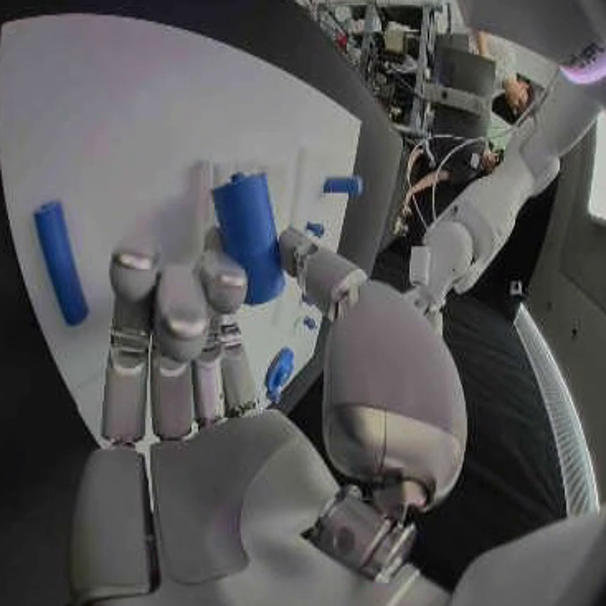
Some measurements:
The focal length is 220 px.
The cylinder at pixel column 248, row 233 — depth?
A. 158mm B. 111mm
B. 111mm

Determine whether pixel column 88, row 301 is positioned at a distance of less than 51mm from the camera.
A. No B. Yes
A. No

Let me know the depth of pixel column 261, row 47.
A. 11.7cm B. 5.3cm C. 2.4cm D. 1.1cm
A. 11.7cm

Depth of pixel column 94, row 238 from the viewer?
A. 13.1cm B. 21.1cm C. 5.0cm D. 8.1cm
D. 8.1cm

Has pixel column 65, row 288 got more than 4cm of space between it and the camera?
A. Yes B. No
A. Yes

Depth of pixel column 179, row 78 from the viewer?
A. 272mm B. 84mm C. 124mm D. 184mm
B. 84mm

